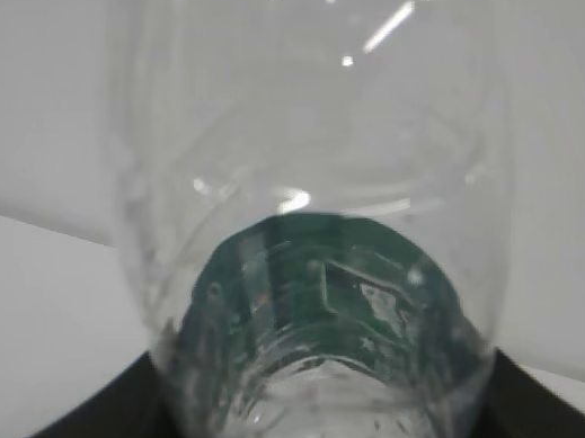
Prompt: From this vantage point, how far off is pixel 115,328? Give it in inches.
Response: 18.5 inches

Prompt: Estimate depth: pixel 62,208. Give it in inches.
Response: 23.0 inches

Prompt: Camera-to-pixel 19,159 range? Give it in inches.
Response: 22.5 inches

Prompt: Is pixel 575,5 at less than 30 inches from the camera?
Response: yes

